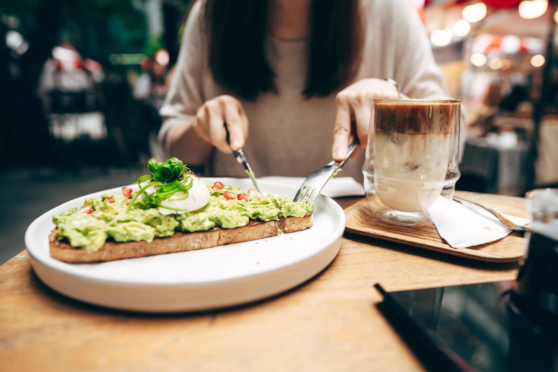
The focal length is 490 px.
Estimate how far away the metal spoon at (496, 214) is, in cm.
44.4
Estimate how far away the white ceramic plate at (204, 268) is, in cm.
34.9
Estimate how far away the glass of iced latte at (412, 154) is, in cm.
44.3
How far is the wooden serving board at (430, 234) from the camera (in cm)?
42.9
